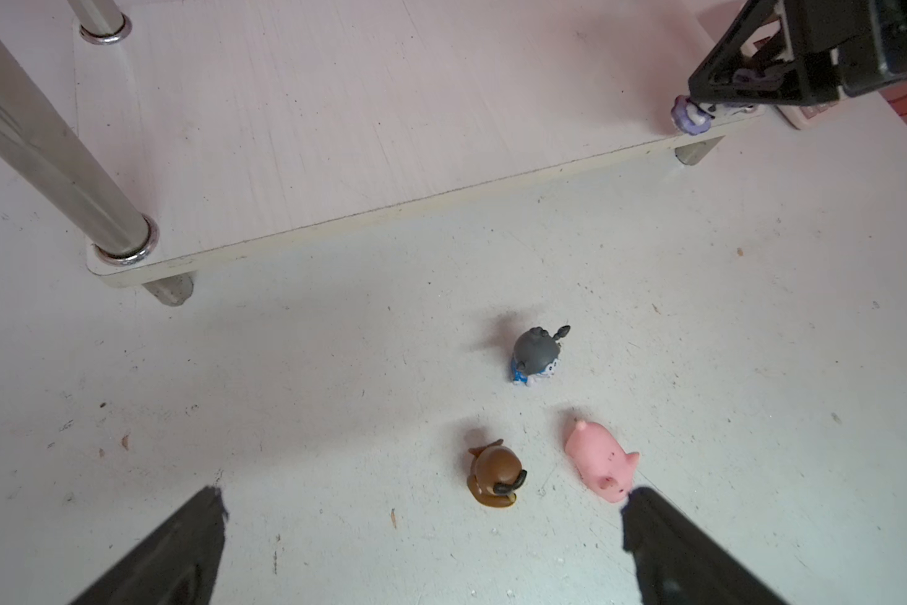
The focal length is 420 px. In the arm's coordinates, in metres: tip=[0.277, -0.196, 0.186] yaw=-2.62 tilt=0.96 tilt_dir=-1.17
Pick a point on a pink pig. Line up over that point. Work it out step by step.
Pink pig: pixel (600, 459)
Spot straight below the gripper: (372, 510)
Gap right in the image: about 0.136 m
Gap up in the image: about 0.026 m
Image right, in the arm's axes = (cos(yaw), sin(yaw)) = (cos(-2.62), sin(-2.62)) = (-0.867, -0.498)
Image up, in the arm's axes = (-sin(yaw), cos(yaw)) = (0.498, -0.867)
Move = gap right * image right + gap up * image up = 0.136 * (-0.867, -0.498) + 0.026 * (0.498, -0.867) = (-0.105, -0.090) m
Goal = tip + move = (0.277, -0.196) + (-0.105, -0.090) = (0.172, -0.286) m
Distance to move = sqrt((-0.105)^2 + (-0.090)^2) = 0.138 m
Lined up before moving (within 0.02 m)? 0.138 >= 0.02, so no
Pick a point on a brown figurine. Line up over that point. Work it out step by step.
Brown figurine: pixel (497, 477)
Spot straight below the gripper: (372, 510)
Gap right in the image: about 0.064 m
Gap up in the image: about 0.015 m
Image right, in the arm's axes = (cos(yaw), sin(yaw)) = (cos(-2.62), sin(-2.62)) = (-0.867, -0.498)
Image up, in the arm's axes = (-sin(yaw), cos(yaw)) = (0.498, -0.867)
Move = gap right * image right + gap up * image up = 0.064 * (-0.867, -0.498) + 0.015 * (0.498, -0.867) = (-0.048, -0.045) m
Goal = tip + move = (0.277, -0.196) + (-0.048, -0.045) = (0.229, -0.241) m
Distance to move = sqrt((-0.048)^2 + (-0.045)^2) = 0.066 m
Lined up before moving (within 0.02 m)? 0.066 >= 0.02, so no
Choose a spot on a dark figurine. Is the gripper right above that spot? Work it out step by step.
Dark figurine: pixel (538, 348)
Spot straight below the gripper: (372, 510)
Gap right in the image: about 0.095 m
Gap up in the image: about 0.084 m
Image right, in the arm's axes = (cos(yaw), sin(yaw)) = (cos(-2.62), sin(-2.62)) = (-0.867, -0.498)
Image up, in the arm's axes = (-sin(yaw), cos(yaw)) = (0.498, -0.867)
Move = gap right * image right + gap up * image up = 0.095 * (-0.867, -0.498) + 0.084 * (0.498, -0.867) = (-0.041, -0.120) m
Goal = tip + move = (0.277, -0.196) + (-0.041, -0.120) = (0.236, -0.316) m
Distance to move = sqrt((-0.041)^2 + (-0.120)^2) = 0.127 m
Lined up (within 0.02 m)? 0.127 >= 0.02, so no
